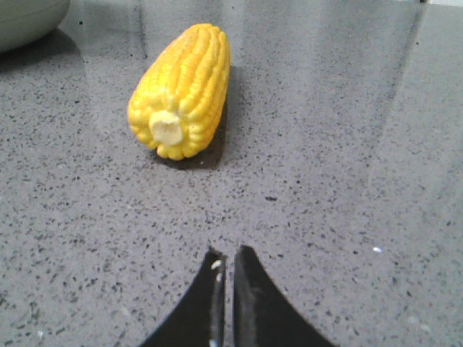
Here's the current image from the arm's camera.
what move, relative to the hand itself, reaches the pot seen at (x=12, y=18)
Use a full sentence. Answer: My fingers reach the pot seen at (x=12, y=18) once I move 7 in to the left, 3 in up and 9 in forward.
